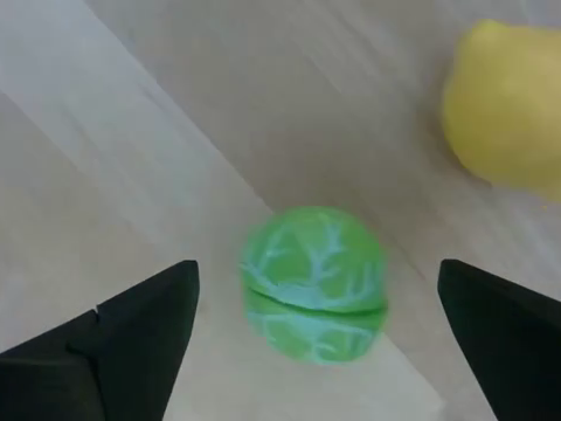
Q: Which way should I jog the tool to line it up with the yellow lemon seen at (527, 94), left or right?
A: Right, as far as I can tell.
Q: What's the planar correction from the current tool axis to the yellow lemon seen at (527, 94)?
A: Move the gripper 5.5 cm right and 5.1 cm up.
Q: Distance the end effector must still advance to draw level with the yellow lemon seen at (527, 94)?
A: Approx. 1.0 cm.
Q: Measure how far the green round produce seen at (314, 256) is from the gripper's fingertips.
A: approx 0.7 cm
